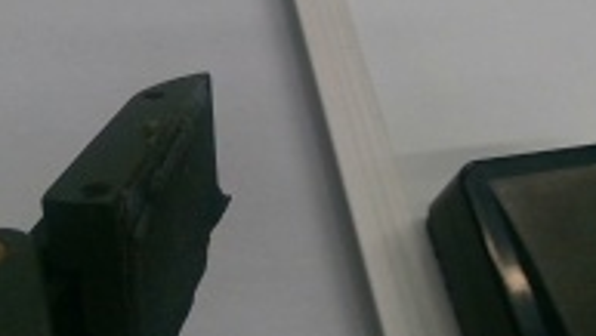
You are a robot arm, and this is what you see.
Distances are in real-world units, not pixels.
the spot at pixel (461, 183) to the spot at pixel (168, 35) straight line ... 105 mm
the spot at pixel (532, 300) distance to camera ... 146 mm
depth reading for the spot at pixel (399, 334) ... 166 mm
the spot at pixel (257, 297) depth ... 175 mm
